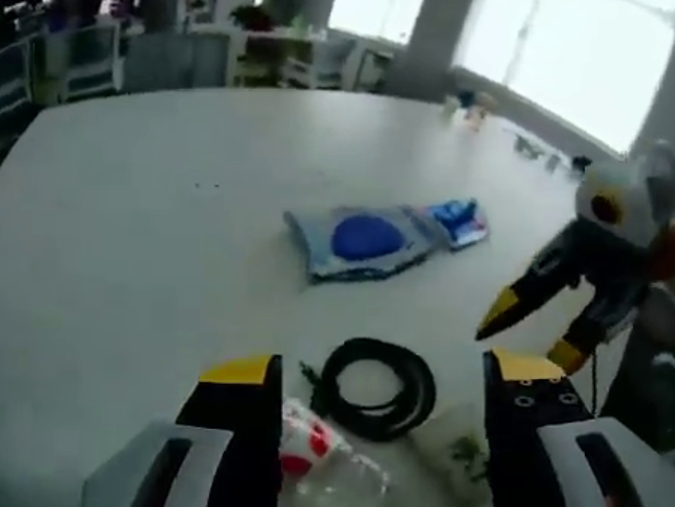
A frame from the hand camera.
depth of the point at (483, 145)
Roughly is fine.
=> Its depth is about 103 cm.
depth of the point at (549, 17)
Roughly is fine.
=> Its depth is about 148 cm.
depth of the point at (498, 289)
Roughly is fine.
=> Its depth is about 43 cm.
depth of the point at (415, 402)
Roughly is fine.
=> Its depth is about 27 cm.
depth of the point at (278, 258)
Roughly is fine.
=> Its depth is about 39 cm.
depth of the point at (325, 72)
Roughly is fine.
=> Its depth is about 257 cm.
